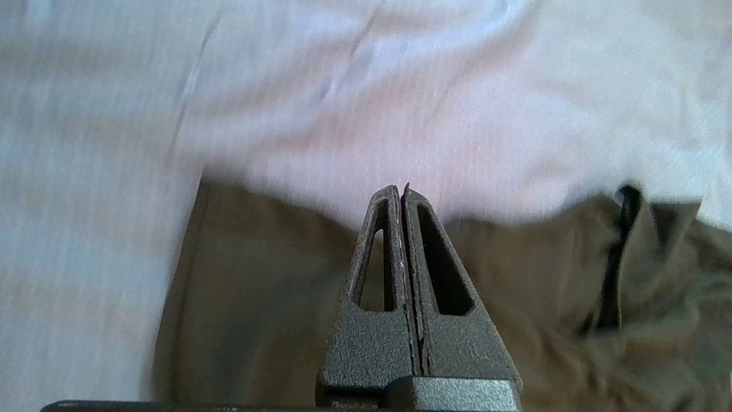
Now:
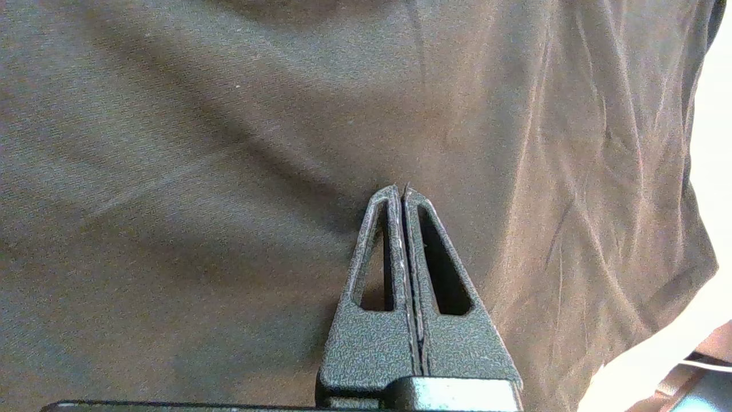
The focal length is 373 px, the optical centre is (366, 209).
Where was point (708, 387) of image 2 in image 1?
out of view
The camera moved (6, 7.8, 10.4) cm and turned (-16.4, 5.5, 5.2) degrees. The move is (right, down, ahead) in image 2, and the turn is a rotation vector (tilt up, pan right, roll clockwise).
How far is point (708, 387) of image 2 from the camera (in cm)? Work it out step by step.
Match in image 1: out of view, so can't triangulate
Estimated depth ≈ 98.6 cm
